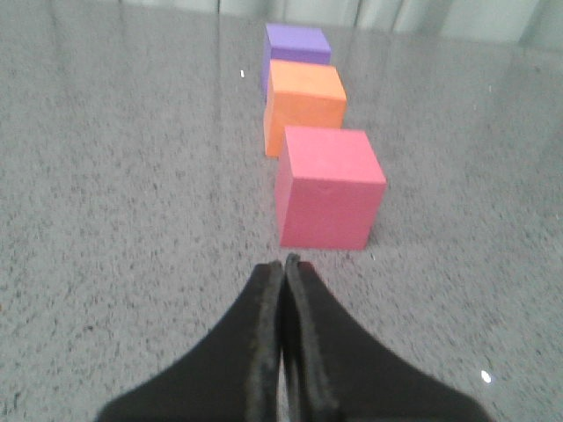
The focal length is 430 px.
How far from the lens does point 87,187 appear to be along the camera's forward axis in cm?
31.6

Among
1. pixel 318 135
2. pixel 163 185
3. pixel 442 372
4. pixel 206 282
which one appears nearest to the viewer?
pixel 442 372

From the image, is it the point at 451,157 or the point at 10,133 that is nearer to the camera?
the point at 10,133

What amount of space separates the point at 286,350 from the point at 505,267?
0.258 m

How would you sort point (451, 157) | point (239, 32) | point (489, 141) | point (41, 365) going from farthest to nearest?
1. point (239, 32)
2. point (489, 141)
3. point (451, 157)
4. point (41, 365)

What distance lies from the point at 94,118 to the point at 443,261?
316 millimetres

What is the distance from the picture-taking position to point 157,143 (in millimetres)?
371

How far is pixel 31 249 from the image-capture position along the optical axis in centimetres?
26.5

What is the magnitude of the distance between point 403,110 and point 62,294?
38.4 cm

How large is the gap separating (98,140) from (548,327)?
1.172 ft

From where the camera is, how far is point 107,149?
1.170ft

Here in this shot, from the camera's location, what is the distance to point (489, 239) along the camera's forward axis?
0.329m

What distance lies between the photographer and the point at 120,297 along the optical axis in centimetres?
24.7

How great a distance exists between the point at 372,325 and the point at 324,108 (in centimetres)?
17.4

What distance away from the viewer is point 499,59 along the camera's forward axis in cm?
65.8

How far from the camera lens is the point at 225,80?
486mm

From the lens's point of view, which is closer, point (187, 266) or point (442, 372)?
point (442, 372)

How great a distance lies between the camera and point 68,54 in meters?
0.483

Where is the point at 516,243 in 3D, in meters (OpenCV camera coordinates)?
(0.177, 0.039, 0.329)

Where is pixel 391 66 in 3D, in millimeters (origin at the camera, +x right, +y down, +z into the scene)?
(146, -168, 582)

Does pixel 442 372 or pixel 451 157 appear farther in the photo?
pixel 451 157

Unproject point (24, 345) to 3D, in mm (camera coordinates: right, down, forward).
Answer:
(-129, 77, 218)

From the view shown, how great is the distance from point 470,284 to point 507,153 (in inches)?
8.00
